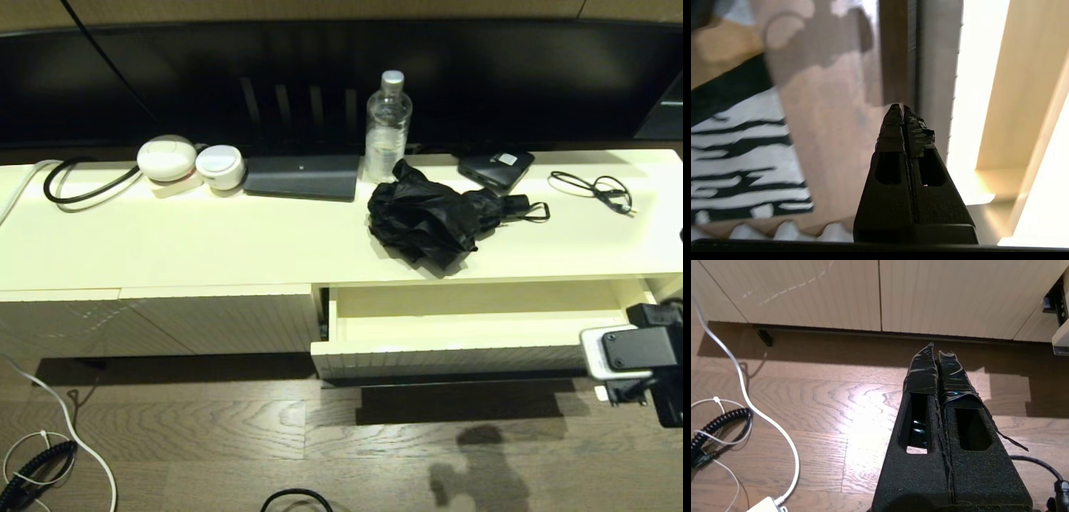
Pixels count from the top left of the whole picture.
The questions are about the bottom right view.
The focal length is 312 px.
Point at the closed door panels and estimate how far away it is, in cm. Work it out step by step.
Pixel: (941, 275)
Opposite edges: (881, 273), (1051, 285)
Size in pixels = √((1051 − 881)² + (285 − 273)²) = 170 px
True size ≈ 29.1 cm
Distance = focal length × true size / size in pixels = 312 × 29.1 / 170 = 53.4 cm
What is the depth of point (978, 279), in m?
0.527
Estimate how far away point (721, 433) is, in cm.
72.7
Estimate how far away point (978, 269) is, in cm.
50.4
